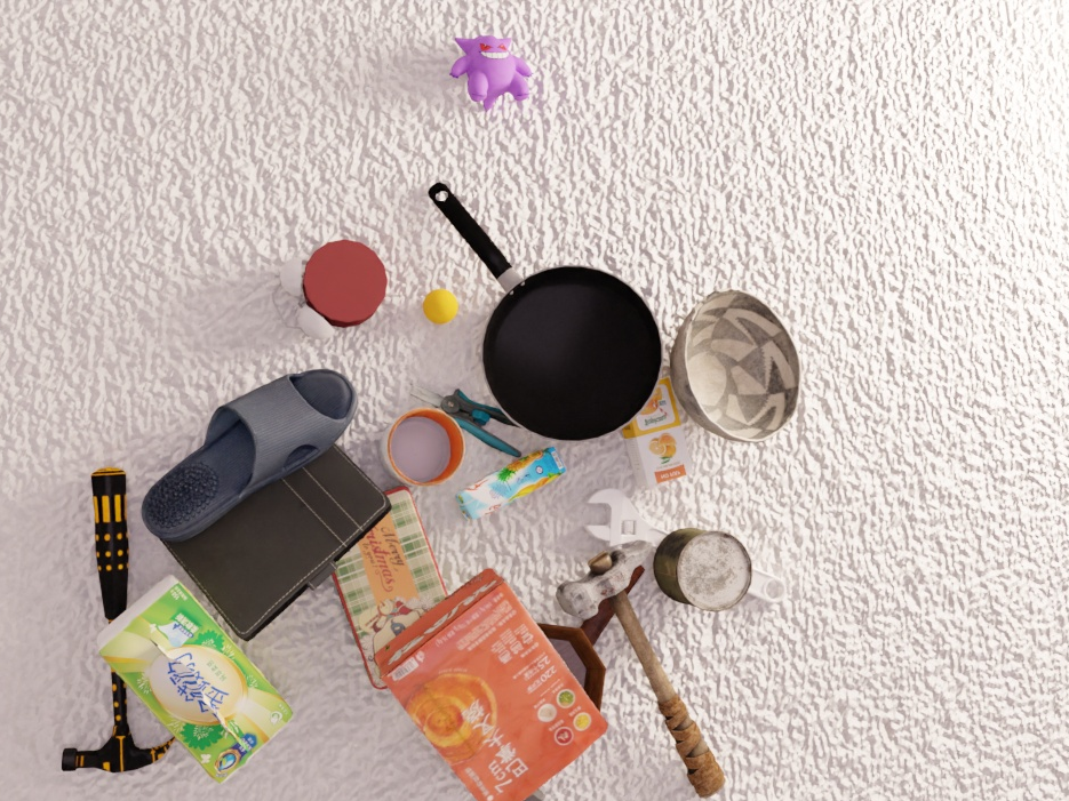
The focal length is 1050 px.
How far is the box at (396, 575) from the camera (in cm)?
115.5
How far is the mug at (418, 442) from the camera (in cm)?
114.2
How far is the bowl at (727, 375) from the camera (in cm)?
122.5
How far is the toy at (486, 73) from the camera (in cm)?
121.5
